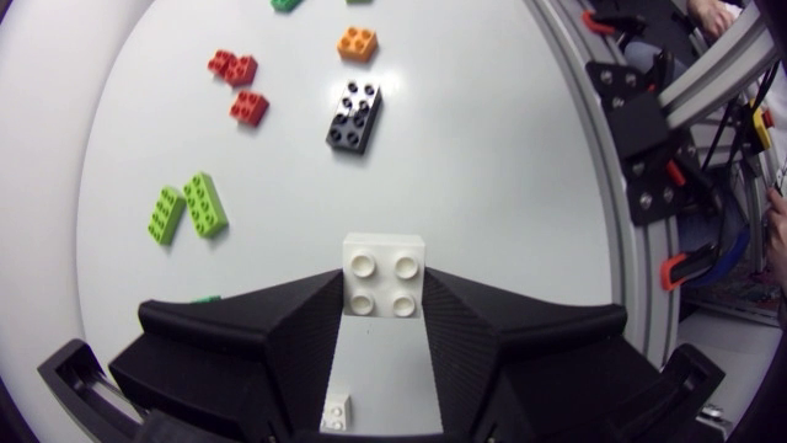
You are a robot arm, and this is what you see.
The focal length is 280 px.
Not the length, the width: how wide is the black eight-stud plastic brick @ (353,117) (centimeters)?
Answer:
3.5 cm.
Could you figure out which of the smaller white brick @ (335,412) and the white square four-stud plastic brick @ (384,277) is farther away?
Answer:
The smaller white brick.
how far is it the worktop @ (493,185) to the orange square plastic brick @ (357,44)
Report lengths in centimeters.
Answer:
18.8 cm.
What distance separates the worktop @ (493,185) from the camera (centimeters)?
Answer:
22.4 cm.
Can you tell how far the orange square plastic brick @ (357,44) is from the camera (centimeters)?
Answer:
24.9 cm.
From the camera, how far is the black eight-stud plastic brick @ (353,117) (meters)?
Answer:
0.232 m.
